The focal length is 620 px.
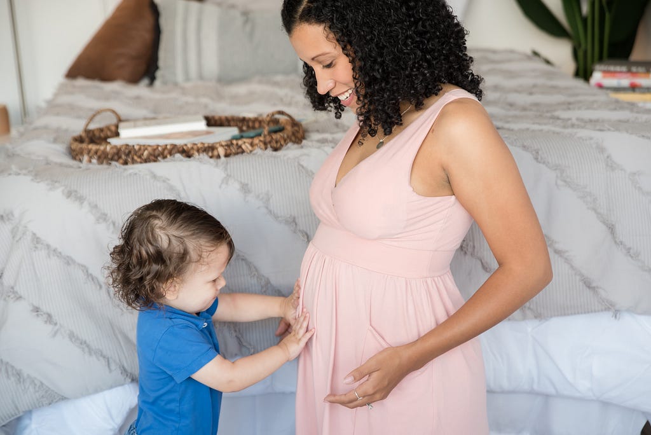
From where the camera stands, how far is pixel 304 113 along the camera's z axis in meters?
2.10

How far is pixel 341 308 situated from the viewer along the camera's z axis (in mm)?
1018

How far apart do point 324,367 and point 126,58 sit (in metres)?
2.26

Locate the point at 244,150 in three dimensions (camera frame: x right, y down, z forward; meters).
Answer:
(-0.19, -0.15, 1.43)

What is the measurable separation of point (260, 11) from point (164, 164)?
188cm

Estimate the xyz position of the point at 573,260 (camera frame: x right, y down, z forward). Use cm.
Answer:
(55, 9, 137)

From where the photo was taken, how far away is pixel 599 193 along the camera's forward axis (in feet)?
4.46

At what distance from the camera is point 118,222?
1.27 m

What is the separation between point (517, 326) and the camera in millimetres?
1405

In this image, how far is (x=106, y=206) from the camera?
49.9 inches

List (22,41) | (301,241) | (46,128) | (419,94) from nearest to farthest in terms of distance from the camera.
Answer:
(419,94)
(301,241)
(46,128)
(22,41)

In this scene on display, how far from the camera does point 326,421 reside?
1.02m

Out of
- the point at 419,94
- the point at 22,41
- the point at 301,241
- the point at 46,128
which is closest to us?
the point at 419,94

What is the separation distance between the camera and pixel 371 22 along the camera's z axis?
93 centimetres

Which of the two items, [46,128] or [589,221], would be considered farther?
[46,128]

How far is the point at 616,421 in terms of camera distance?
57.9 inches

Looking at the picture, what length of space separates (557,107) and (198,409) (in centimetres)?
141

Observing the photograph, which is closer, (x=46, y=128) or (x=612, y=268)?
(x=612, y=268)

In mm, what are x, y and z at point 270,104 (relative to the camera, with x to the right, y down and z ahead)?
(-202, -415, 2285)

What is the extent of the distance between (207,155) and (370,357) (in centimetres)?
67

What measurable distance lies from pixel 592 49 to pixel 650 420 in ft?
8.20

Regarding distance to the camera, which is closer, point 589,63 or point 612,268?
point 612,268

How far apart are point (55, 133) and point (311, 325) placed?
1178mm
